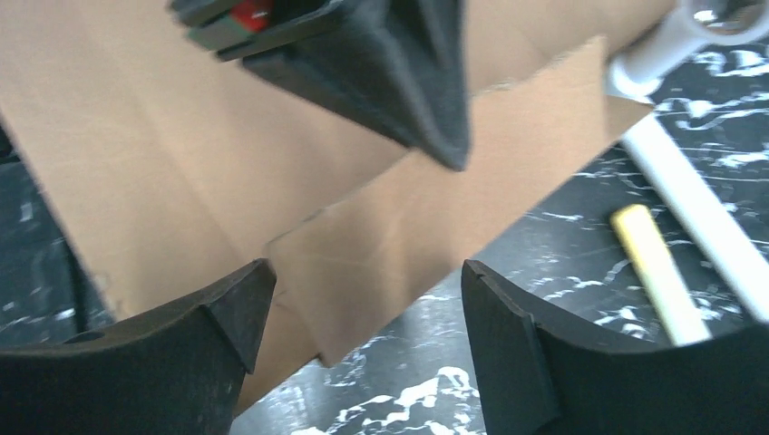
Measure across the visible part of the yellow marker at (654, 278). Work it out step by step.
True size ≈ 2.6 cm
Endpoints: (642, 285), (677, 267)
Apparent size = √((677 − 642)² + (285 − 267)²) = 39 px
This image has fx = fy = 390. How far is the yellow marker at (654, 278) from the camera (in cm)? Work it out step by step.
Distance = focal length × true size / apparent size = 390 × 2.6 / 39 = 26.0 cm
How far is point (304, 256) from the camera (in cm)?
12.4
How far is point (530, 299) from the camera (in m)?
0.100
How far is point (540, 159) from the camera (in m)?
0.181
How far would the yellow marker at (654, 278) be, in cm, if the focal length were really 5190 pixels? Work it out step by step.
Distance = focal length × true size / apparent size = 5190 × 2.6 / 39 = 346.0 cm
